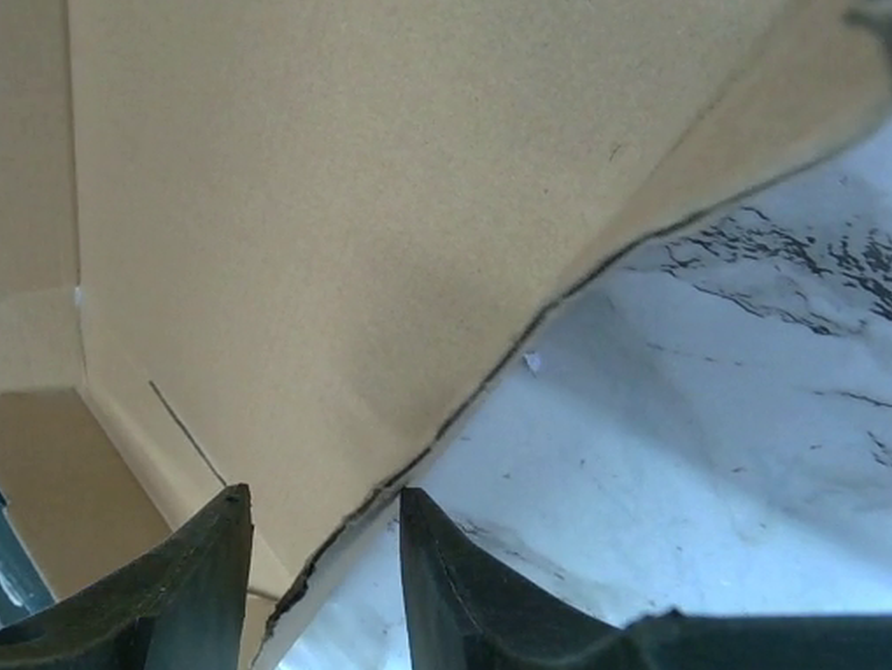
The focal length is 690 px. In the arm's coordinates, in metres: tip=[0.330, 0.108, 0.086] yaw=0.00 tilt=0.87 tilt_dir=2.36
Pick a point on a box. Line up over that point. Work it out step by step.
Box: pixel (233, 232)
Where the gripper would land: (492, 419)
Error right in the image ≈ -0.086 m
Error up in the image ≈ 0.053 m
Image right, in the arm's axes = (cos(yaw), sin(yaw)) = (cos(0.00), sin(0.00)) = (1.000, 0.000)
Image up, in the arm's axes = (-sin(yaw), cos(yaw)) = (0.000, 1.000)
Move = error right × image right + error up × image up = -0.086 × (1.000, 0.000) + 0.053 × (0.000, 1.000) = (-0.086, 0.053) m
New position = tip + move = (0.330, 0.108) + (-0.086, 0.053) = (0.244, 0.161) m
Distance to move = √((-0.086)² + 0.053²) = 0.101 m
Lined up before the move (within 0.02 m)? 0.101 ≥ 0.02, so no
